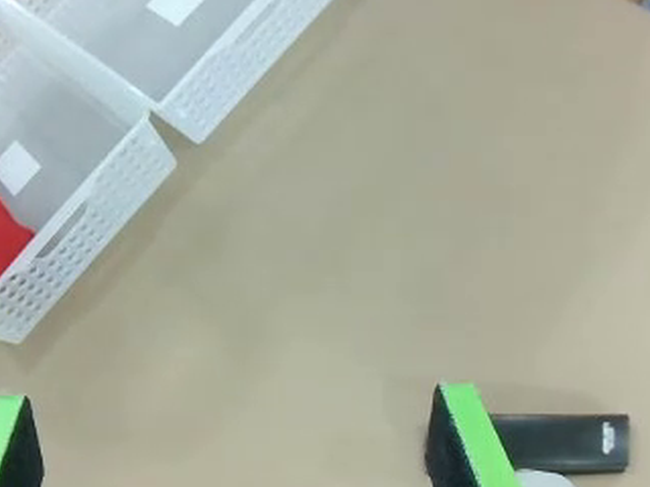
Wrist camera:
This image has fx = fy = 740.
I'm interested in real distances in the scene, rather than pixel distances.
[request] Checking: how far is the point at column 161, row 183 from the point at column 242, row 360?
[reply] 16.1 centimetres
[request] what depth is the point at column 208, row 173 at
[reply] 55.2 centimetres
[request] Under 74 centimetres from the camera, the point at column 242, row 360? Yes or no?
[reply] yes
